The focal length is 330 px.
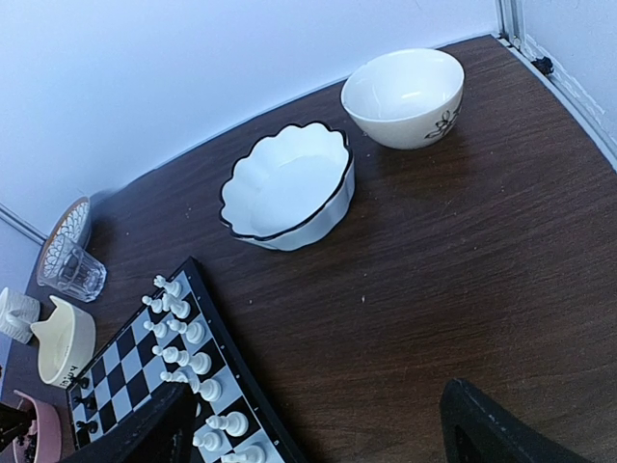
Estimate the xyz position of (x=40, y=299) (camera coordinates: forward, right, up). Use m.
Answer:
(0.530, -0.598, -0.154)

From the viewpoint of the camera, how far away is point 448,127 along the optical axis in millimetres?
264

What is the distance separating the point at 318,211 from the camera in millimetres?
259

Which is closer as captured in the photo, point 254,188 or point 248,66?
point 254,188

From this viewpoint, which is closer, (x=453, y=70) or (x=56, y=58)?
(x=453, y=70)

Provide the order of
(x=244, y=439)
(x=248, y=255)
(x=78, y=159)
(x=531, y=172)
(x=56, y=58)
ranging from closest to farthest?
(x=244, y=439) < (x=531, y=172) < (x=248, y=255) < (x=56, y=58) < (x=78, y=159)

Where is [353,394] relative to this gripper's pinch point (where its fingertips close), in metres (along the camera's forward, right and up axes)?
(0.119, 0.027, -0.063)

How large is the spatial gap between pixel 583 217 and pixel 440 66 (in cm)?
19.0

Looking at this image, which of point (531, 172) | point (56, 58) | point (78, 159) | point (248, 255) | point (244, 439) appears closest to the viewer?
point (244, 439)

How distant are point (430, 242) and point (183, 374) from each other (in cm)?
24.0

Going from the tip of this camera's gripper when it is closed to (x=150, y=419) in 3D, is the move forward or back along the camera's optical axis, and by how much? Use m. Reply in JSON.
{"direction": "back", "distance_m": 0.023}

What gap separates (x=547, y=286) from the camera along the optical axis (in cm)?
18.9

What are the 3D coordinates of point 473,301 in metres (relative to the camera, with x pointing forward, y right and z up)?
(0.210, 0.114, -0.052)

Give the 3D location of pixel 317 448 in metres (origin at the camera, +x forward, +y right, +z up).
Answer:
(0.198, 0.003, -0.157)

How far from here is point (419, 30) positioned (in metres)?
0.395

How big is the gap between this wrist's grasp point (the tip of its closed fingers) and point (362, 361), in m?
0.141

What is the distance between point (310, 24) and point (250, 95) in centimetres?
14.6

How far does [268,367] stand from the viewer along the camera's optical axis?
0.250m

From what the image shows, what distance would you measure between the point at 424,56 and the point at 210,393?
1.192 feet

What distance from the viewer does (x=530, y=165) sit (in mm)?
241

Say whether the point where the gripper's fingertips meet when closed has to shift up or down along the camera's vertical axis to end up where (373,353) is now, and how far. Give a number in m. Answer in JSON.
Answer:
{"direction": "down", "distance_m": 0.035}

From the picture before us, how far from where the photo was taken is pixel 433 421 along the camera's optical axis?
0.587 feet

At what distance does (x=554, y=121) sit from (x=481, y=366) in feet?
0.800

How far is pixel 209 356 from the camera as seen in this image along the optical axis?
0.259m

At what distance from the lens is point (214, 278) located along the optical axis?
1.080ft

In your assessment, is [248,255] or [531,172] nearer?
[531,172]

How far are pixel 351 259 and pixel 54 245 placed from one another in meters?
0.672
